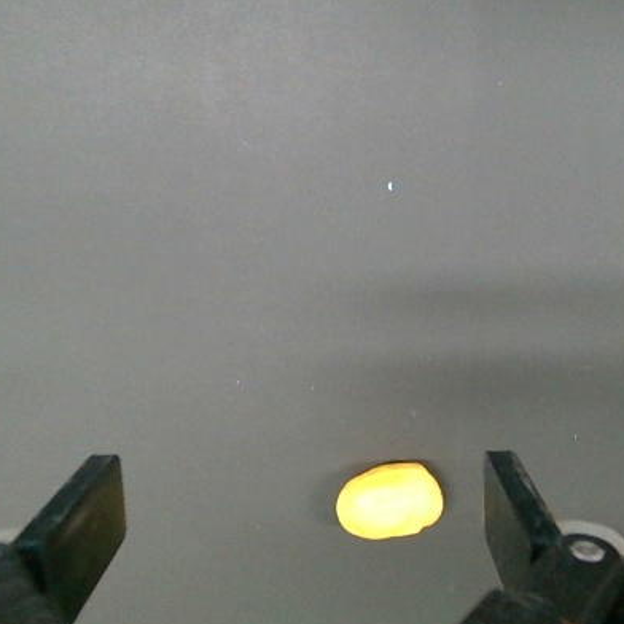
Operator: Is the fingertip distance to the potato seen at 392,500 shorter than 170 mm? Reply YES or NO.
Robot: NO.
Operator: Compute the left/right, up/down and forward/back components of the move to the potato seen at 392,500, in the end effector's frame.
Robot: 50 mm right, then 170 mm down, then 340 mm forward.
